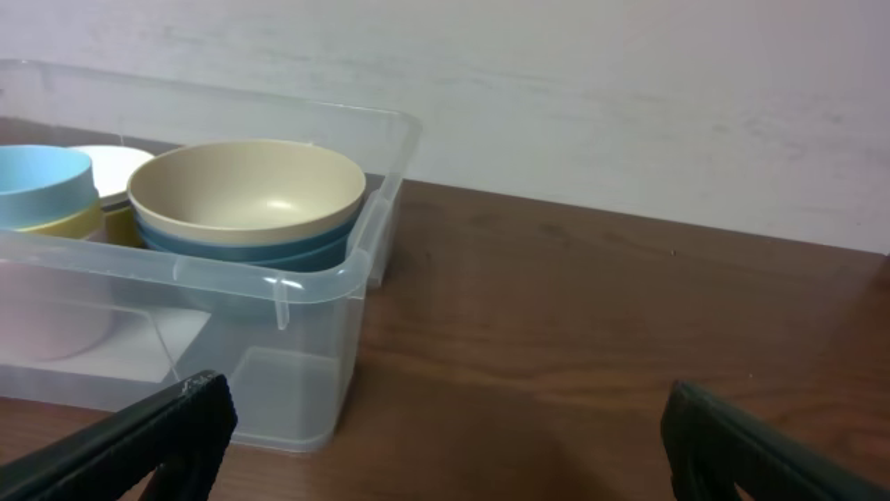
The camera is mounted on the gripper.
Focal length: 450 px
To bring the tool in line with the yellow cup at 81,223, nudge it left.
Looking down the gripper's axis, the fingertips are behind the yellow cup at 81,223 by 160 mm.
